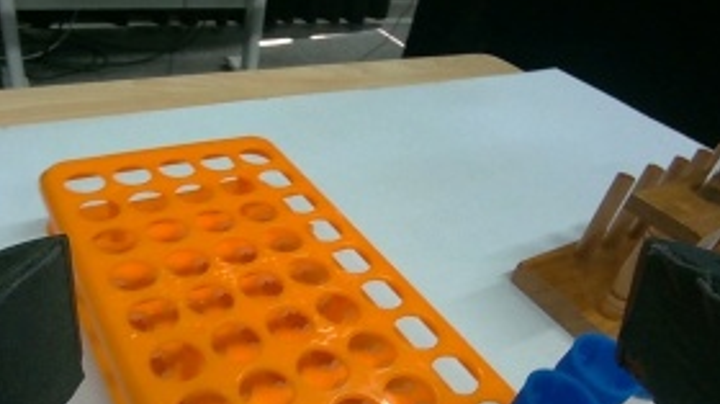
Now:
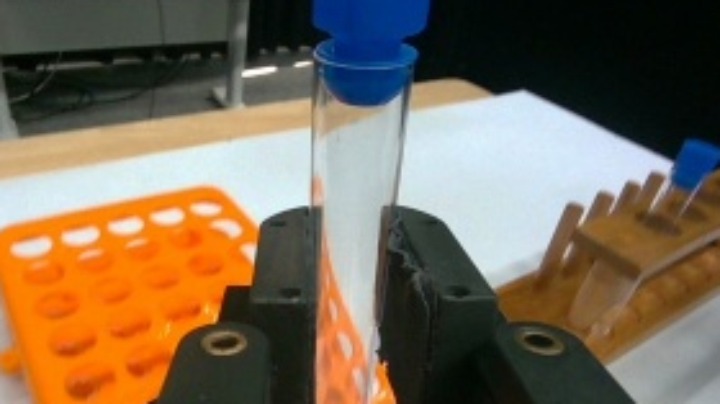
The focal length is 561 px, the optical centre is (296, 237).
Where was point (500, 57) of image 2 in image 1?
[524, 38]
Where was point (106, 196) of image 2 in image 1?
[149, 143]
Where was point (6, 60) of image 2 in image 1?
[21, 16]
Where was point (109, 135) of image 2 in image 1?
[142, 87]
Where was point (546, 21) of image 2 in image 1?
[575, 3]
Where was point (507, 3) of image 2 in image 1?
out of view
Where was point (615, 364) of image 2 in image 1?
hidden
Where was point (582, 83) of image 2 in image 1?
[607, 68]
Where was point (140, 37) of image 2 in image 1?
out of view
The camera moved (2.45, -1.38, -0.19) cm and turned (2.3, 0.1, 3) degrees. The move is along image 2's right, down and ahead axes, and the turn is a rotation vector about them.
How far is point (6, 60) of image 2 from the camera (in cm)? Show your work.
In image 1: (21, 16)
Lens distortion: small
Without the rotation = (21, 16) rotated by (-2.3, -0.1, -3) degrees = (13, 56)
Disparity in x = 13 - 6 = 7 px, too small to triangulate
Depth by eye ~ 198.8 cm
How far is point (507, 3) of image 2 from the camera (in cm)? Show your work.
In image 1: out of view, so can't triangulate
Depth by eye ~ 128.1 cm
